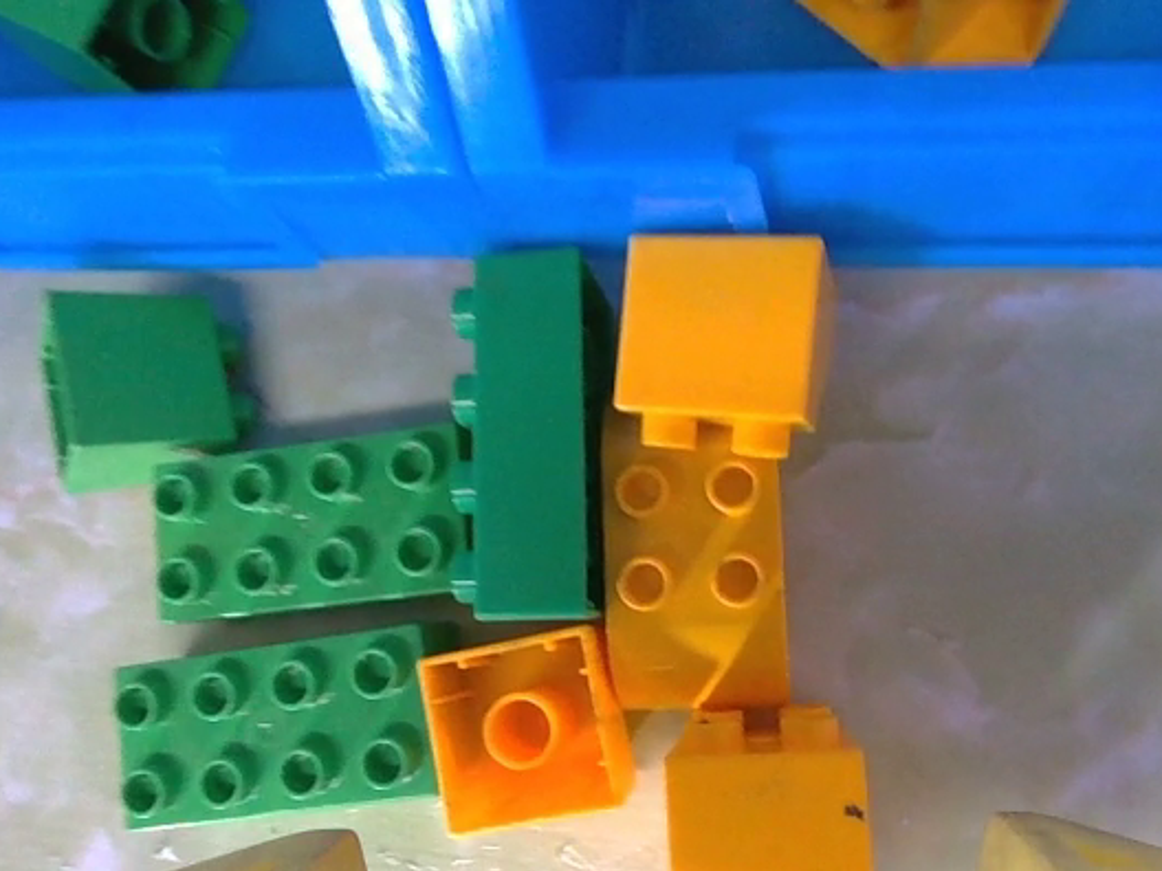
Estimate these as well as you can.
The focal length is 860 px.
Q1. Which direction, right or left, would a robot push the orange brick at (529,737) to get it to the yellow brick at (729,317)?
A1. right

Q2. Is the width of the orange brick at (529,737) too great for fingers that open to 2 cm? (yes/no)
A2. yes

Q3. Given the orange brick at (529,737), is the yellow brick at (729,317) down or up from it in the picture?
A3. up

